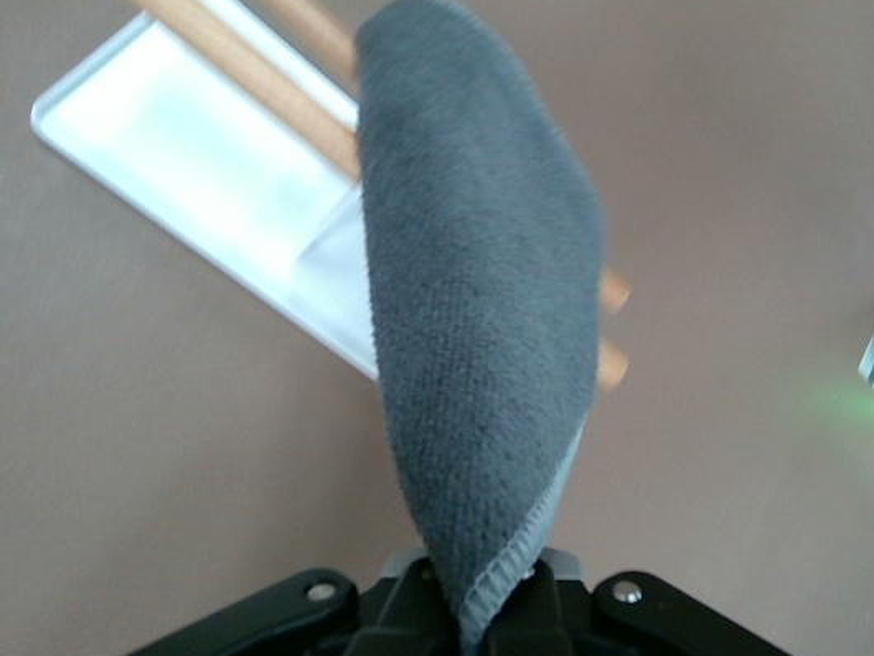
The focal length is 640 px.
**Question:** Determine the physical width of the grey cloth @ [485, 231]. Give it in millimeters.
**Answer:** 48 millimeters

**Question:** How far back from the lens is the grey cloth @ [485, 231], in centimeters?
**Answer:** 13.9 centimeters

